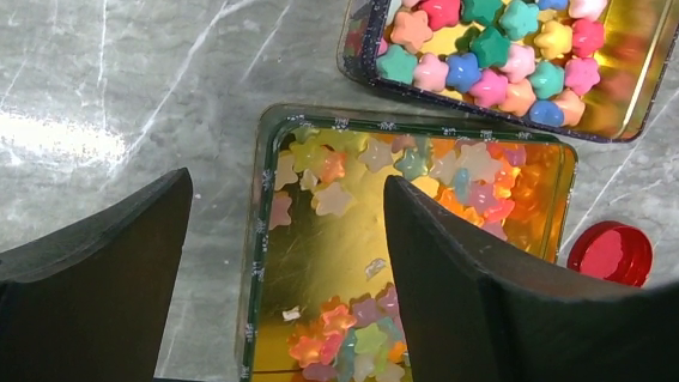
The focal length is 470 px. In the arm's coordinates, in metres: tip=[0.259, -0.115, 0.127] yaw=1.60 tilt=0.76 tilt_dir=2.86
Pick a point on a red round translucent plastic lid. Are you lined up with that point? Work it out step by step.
Red round translucent plastic lid: at (613, 250)
Spot straight below the gripper: (236, 124)
Gap right in the image ~ 0.274 m
Gap up in the image ~ -0.101 m
Image right, in the arm's axes = (cos(yaw), sin(yaw)) = (cos(1.60), sin(1.60)) = (-0.029, 1.000)
Image up, in the arm's axes = (-sin(yaw), cos(yaw)) = (-1.000, -0.029)
Move = gap right * image right + gap up * image up = 0.274 * (-0.029, 1.000) + (-0.101) * (-1.000, -0.029) = (0.093, 0.277) m
Goal = tip + move = (0.259, -0.115) + (0.093, 0.277) = (0.352, 0.162) m
Distance to move = sqrt(0.093**2 + 0.277**2) = 0.292 m
Lined up (within 0.02 m)? 0.292 >= 0.02, so no
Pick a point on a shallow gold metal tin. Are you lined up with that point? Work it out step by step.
Shallow gold metal tin: at (315, 259)
Spot straight below the gripper: (236, 124)
Gap right in the image ~ 0.046 m
Gap up in the image ~ -0.082 m
Image right, in the arm's axes = (cos(yaw), sin(yaw)) = (cos(1.60), sin(1.60)) = (-0.029, 1.000)
Image up, in the arm's axes = (-sin(yaw), cos(yaw)) = (-1.000, -0.029)
Move = gap right * image right + gap up * image up = 0.046 * (-0.029, 1.000) + (-0.082) * (-1.000, -0.029) = (0.081, 0.048) m
Goal = tip + move = (0.259, -0.115) + (0.081, 0.048) = (0.340, -0.067) m
Distance to move = sqrt(0.081**2 + 0.048**2) = 0.094 m
Lined up (within 0.02 m)? 0.094 >= 0.02, so no
